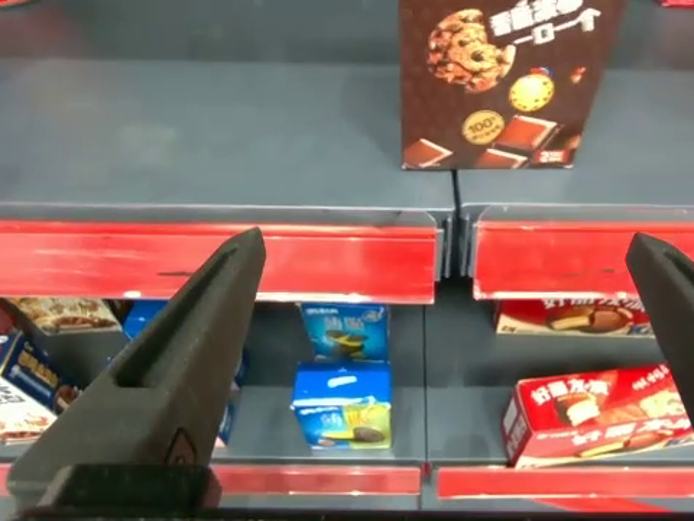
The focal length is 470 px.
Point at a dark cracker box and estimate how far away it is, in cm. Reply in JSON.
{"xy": [502, 57], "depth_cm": 19.9}
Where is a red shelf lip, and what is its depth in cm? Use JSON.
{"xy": [339, 262], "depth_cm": 23.9}
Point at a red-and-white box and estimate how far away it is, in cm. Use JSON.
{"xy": [583, 417], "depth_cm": 46.8}
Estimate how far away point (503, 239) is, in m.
0.23
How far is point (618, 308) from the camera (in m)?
0.60
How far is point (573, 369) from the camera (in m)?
0.62
